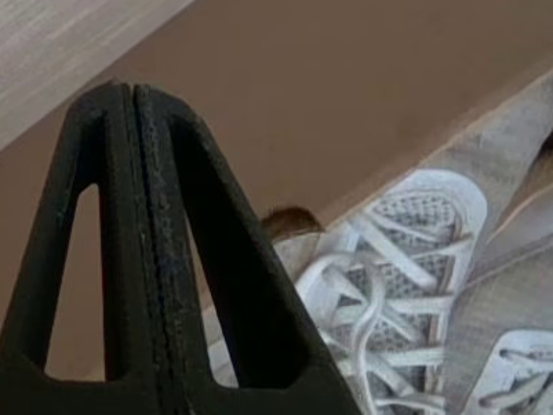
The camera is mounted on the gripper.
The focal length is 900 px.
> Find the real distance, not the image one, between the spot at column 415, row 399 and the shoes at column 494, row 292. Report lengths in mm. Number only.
43
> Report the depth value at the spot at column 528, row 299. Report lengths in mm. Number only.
329
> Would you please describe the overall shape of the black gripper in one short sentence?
The black gripper tapers towards its tip, a bit like a triangle with a blunt top.
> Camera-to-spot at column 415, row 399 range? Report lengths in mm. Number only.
310
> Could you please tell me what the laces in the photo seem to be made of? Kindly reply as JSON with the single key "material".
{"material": "fabric"}
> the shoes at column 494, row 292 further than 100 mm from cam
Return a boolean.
true
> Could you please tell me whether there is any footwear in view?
Yes, there is footwear in view.
